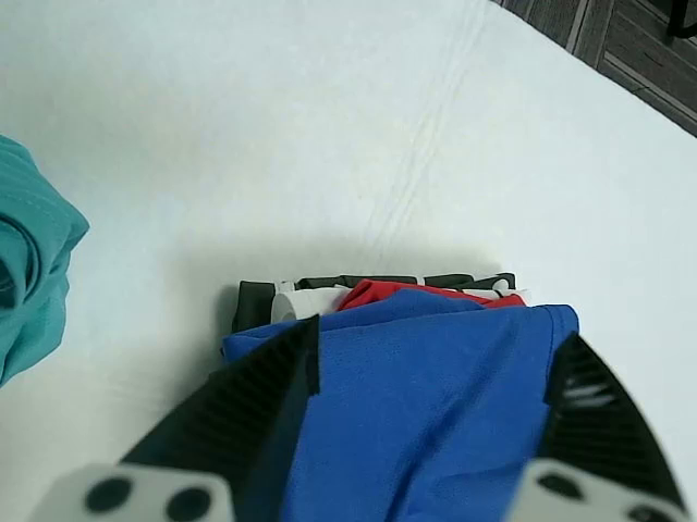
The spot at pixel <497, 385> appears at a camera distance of 0.22 meters.
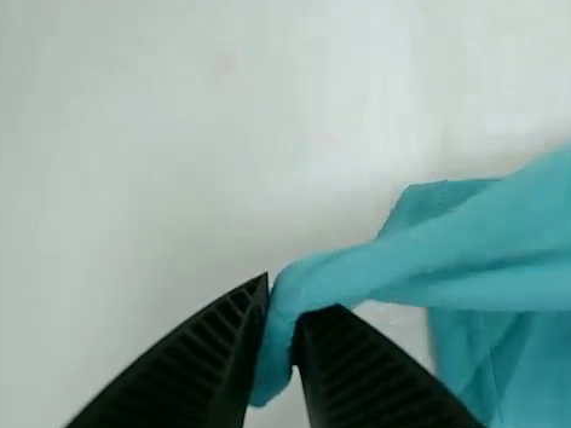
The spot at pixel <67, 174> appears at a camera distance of 0.35 meters.
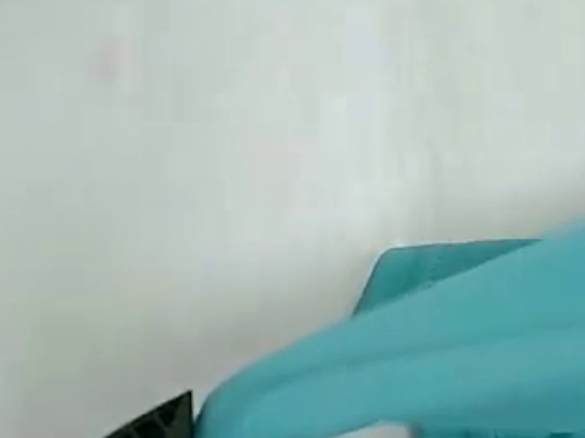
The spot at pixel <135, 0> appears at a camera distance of 0.33 meters.
